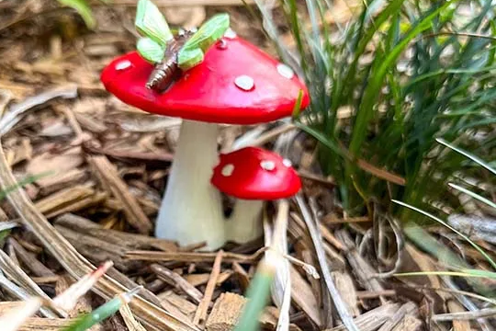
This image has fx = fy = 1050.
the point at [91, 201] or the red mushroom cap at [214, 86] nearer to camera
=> The red mushroom cap at [214, 86]
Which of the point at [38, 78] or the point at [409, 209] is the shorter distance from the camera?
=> The point at [409, 209]
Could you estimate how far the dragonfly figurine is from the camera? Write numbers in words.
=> Thirty-six centimetres
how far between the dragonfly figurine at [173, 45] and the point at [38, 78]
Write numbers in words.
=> Thirteen centimetres
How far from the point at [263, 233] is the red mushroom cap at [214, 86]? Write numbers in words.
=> Eight centimetres
